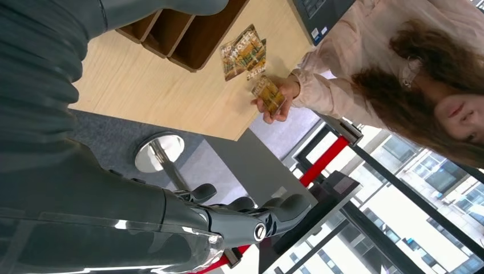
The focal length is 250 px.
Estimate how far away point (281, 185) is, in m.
1.04
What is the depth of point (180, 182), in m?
1.56
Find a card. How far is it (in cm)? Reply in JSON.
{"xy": [264, 91], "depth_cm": 60.2}
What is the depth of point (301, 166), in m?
3.74
